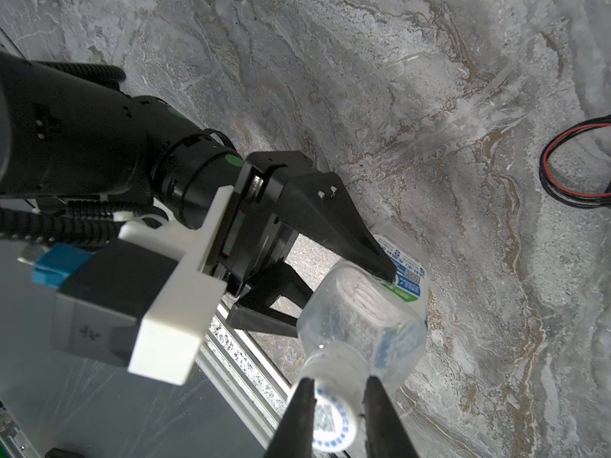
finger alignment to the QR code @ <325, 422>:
0.006 m to the left; 0.011 m down
